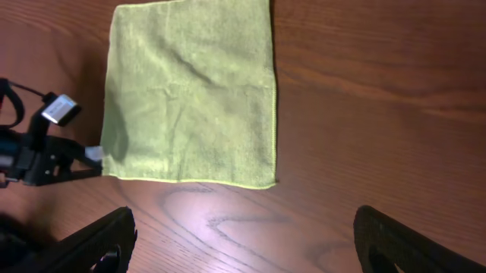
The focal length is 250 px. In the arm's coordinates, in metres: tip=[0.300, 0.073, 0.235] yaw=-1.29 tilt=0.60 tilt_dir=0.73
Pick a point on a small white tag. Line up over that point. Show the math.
Small white tag: pixel (93, 152)
Going straight down, the gripper lands at: (293, 180)
Gap right in the image ≈ -0.322 m
Gap up in the image ≈ 0.040 m
Image right, in the arm's axes = (cos(yaw), sin(yaw)) = (cos(-1.29), sin(-1.29)) = (0.277, -0.961)
Image up, in the arm's axes = (-sin(yaw), cos(yaw)) = (0.961, 0.277)
Move = gap right × image right + gap up × image up = -0.322 × (0.277, -0.961) + 0.040 × (0.961, 0.277) = (-0.051, 0.321) m
Goal = tip + move = (0.300, 0.073) + (-0.051, 0.321) = (0.249, 0.394) m
Length of the move = √((-0.051)² + 0.321²) = 0.325 m
Lined up before moving (within 0.02 m)? 0.325 ≥ 0.02, so no
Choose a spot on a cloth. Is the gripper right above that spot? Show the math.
Cloth: pixel (190, 121)
Going straight down, the gripper lands at: (293, 180)
Gap right in the image ≈ -0.155 m
Gap up in the image ≈ 0.086 m
Image right, in the arm's axes = (cos(yaw), sin(yaw)) = (cos(-1.29), sin(-1.29)) = (0.277, -0.961)
Image up, in the arm's axes = (-sin(yaw), cos(yaw)) = (0.961, 0.277)
Move = gap right × image right + gap up × image up = -0.155 × (0.277, -0.961) + 0.086 × (0.961, 0.277) = (0.040, 0.173) m
Goal = tip + move = (0.300, 0.073) + (0.040, 0.173) = (0.340, 0.246) m
Length of the move = √(0.040² + 0.173²) = 0.178 m
Lined up (within 0.02 m)? 0.178 ≥ 0.02, so no
